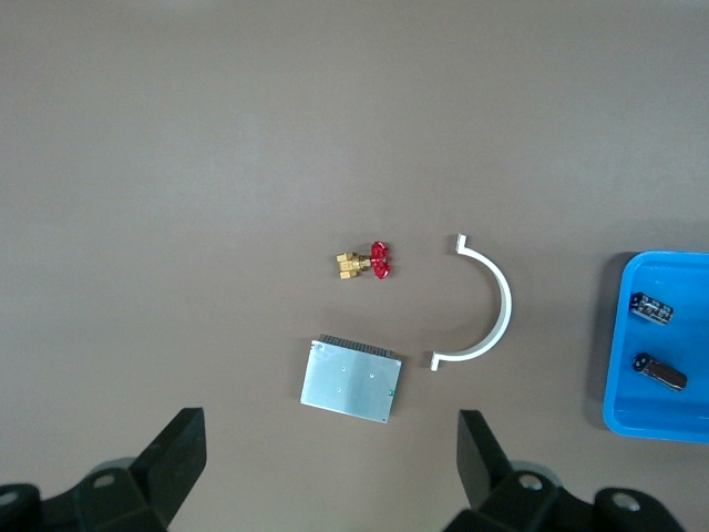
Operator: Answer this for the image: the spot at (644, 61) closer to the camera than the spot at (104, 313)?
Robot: yes
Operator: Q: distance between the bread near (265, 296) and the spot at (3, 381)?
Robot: I can't spot any bread.
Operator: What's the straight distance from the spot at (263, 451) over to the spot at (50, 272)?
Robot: roughly 43.6cm
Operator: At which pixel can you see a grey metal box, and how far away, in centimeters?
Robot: (349, 381), 61.4cm
